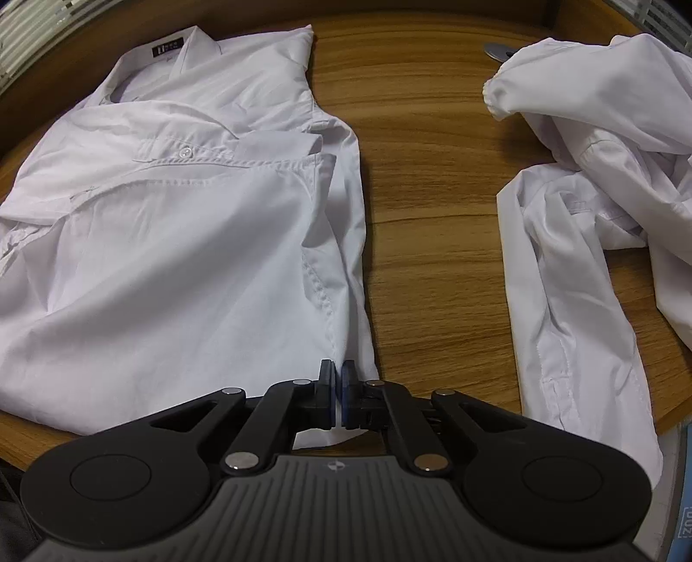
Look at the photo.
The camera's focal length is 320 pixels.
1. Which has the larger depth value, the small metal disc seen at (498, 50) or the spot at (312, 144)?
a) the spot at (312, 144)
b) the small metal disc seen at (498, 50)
b
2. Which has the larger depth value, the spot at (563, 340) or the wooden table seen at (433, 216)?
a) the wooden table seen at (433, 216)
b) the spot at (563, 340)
a
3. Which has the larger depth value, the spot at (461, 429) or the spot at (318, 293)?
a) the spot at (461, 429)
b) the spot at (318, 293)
b
